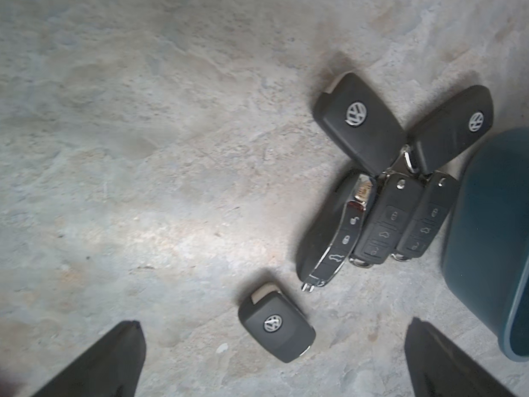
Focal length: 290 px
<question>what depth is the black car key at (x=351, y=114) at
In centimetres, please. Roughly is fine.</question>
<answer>16</answer>
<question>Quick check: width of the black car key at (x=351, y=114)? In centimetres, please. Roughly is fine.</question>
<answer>3</answer>
